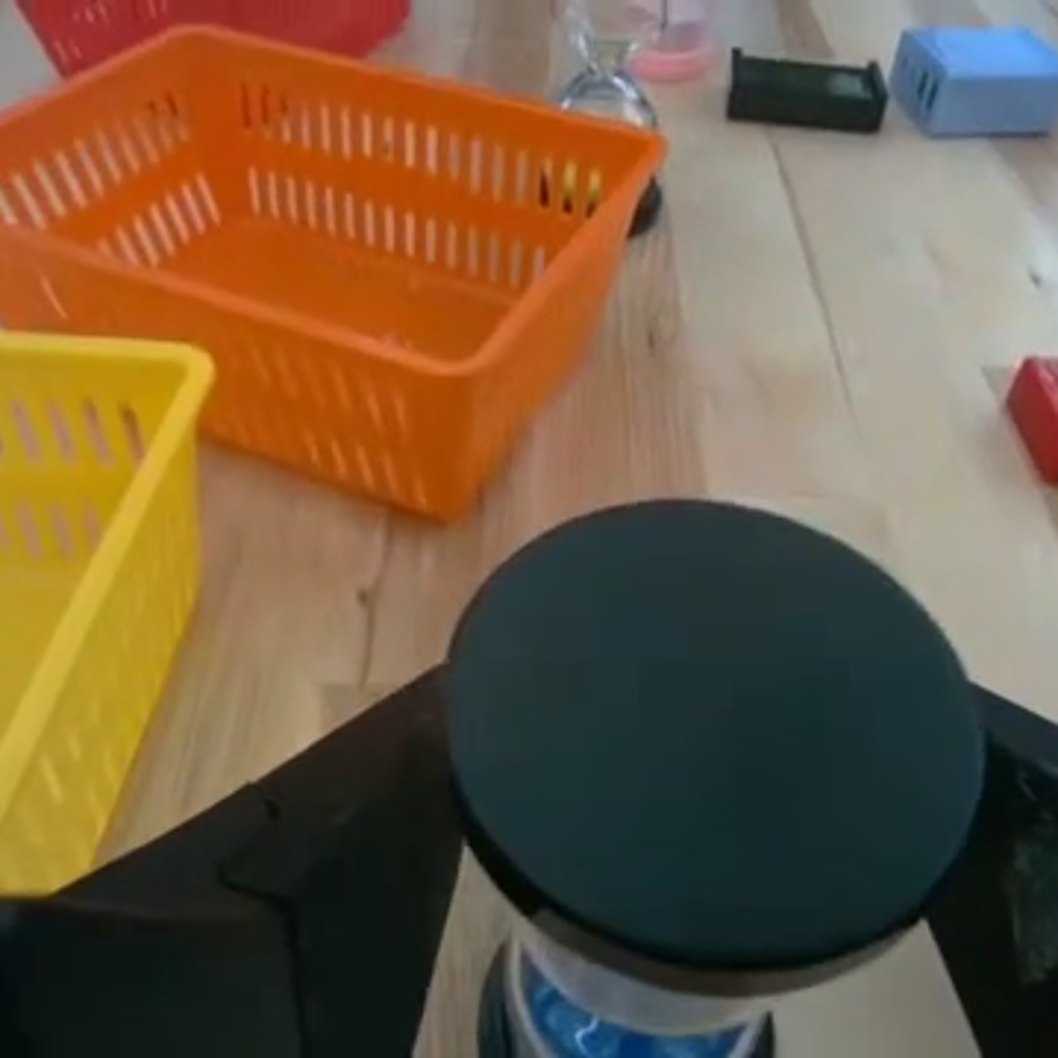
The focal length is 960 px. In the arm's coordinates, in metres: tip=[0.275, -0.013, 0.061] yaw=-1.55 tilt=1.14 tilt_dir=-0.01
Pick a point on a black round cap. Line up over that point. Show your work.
Black round cap: at (709, 706)
Where the gripper would land: (685, 704)
Offset right in the image ≈ -0.002 m
Offset up in the image ≈ -0.020 m
Image right, in the arm's axes = (cos(yaw), sin(yaw)) = (cos(-1.55), sin(-1.55)) = (0.021, -1.000)
Image up, in the arm's axes = (-sin(yaw), cos(yaw)) = (1.000, 0.021)
Move = offset right × image right + offset up × image up = -0.002 × (0.021, -1.000) + (-0.020) × (1.000, 0.021) = (-0.020, 0.002) m
Target = tip + move = (0.275, -0.013) + (-0.020, 0.002) = (0.255, -0.011) m
Distance to move = √((-0.020)² + 0.002²) = 0.02010 m
Lined up already (within 0.02 m)? 0.02010 ≥ 0.02, so no
